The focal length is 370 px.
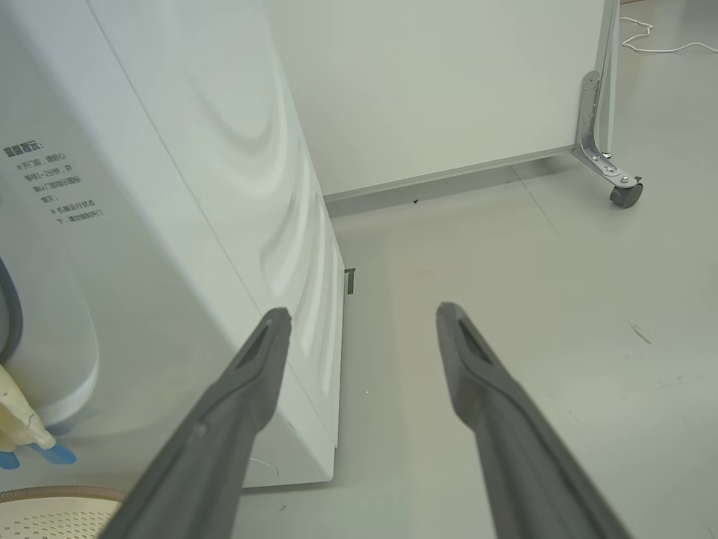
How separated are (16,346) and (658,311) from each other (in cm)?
75.8

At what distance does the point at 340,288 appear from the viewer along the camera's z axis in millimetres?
677

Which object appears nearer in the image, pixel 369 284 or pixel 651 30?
pixel 369 284

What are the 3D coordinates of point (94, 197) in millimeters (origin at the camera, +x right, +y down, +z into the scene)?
(-139, -38, 191)

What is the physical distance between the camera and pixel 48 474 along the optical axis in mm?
432

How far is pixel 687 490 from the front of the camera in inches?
14.20

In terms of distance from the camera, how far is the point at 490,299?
610 mm

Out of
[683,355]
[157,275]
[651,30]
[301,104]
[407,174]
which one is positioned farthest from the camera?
[651,30]

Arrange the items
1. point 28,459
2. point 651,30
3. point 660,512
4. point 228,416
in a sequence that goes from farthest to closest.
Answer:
point 651,30 > point 28,459 > point 660,512 > point 228,416

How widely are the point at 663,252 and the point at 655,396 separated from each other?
278 mm

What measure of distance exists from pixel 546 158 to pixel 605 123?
14.5cm

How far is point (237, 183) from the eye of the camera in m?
0.314

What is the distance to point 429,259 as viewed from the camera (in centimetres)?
71.3

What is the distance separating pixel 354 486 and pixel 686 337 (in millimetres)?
482

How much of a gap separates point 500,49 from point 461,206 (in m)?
0.305

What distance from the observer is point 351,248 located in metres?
0.800

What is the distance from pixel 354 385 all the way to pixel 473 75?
59.1 centimetres

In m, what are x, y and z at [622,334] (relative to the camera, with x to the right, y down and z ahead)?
(0.370, 0.091, 0.509)

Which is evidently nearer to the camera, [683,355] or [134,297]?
[134,297]

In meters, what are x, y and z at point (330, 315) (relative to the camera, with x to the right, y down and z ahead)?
(-0.045, 0.070, 0.559)

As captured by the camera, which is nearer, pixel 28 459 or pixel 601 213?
pixel 28 459

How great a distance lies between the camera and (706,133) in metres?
0.793

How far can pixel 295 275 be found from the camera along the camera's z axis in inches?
16.91
